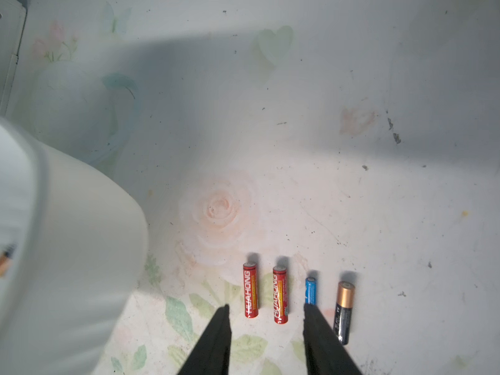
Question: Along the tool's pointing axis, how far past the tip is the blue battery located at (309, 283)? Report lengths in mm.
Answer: 76

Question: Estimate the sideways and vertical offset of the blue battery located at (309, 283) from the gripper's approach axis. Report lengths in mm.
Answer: right 46, then down 69

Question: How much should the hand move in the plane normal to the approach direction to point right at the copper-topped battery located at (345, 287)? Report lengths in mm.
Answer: right 74, then down 64

